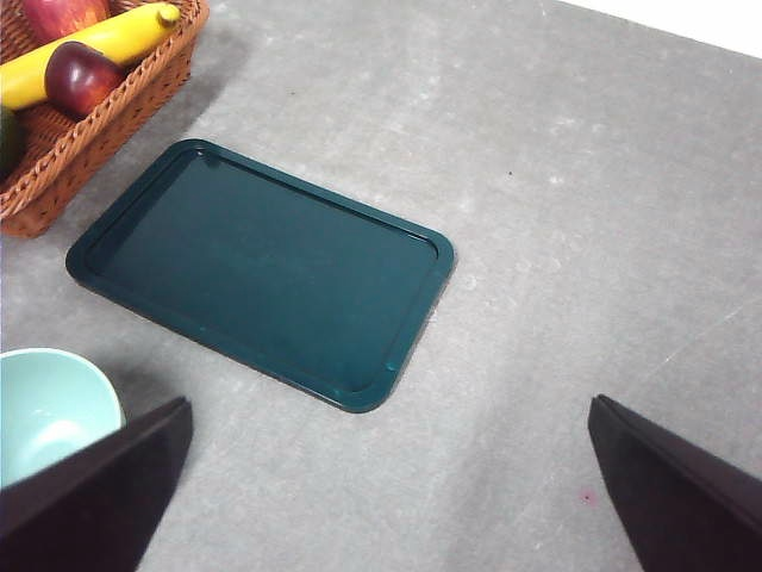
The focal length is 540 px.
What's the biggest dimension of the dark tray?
roughly 27.3 centimetres

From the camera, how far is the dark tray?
roughly 41.7 centimetres

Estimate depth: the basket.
roughly 39.7 centimetres

